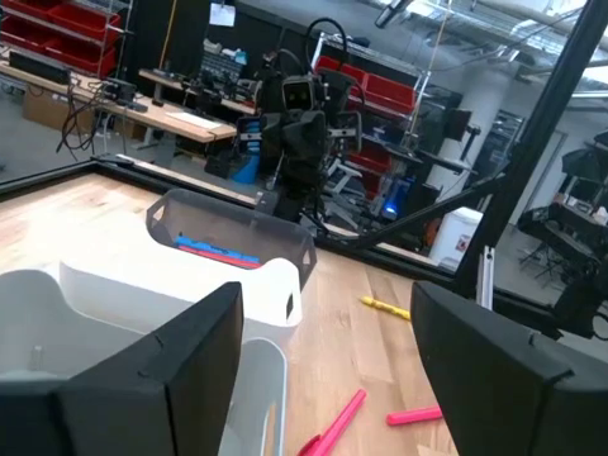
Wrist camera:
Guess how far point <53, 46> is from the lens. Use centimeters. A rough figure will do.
439 cm from the camera.

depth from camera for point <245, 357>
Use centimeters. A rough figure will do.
Somewhere near 29 cm.

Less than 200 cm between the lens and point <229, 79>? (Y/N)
N

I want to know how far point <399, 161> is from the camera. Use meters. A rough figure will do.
It's roughly 4.31 m from the lens.

